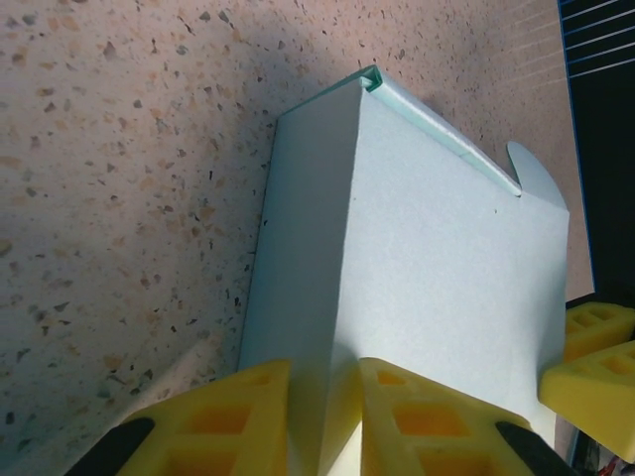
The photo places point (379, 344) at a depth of 9.9 cm.
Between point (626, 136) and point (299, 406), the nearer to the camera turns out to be point (299, 406).
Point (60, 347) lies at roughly 8.3 cm from the camera.
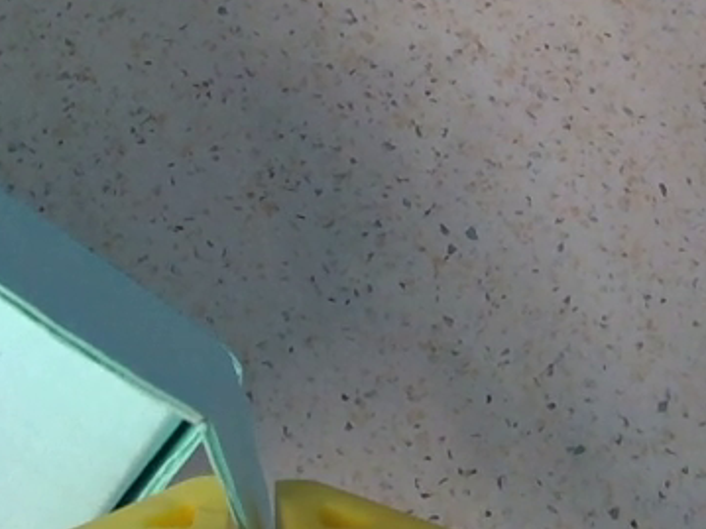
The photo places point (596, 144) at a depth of 27.1 cm.
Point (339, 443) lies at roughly 22.9 cm from the camera.
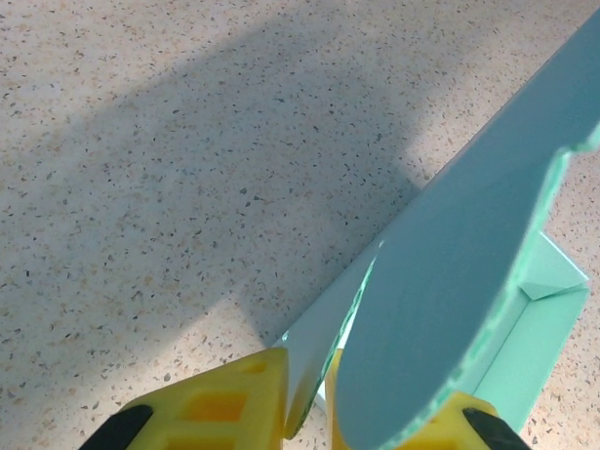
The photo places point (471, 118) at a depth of 30.4 cm.
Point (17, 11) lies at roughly 24.6 cm from the camera.
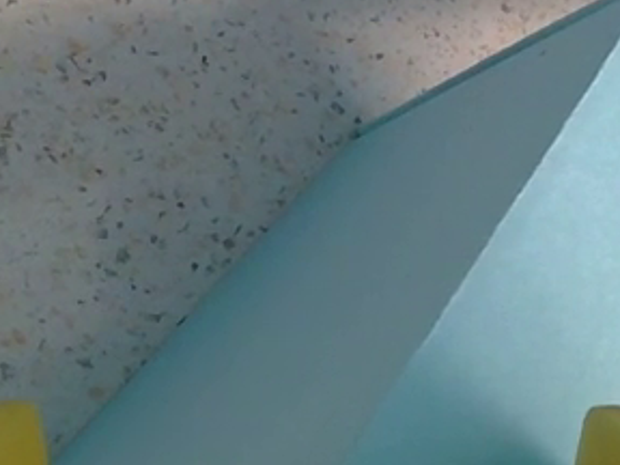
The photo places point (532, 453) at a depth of 10.3 cm.
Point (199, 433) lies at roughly 13.3 cm from the camera.
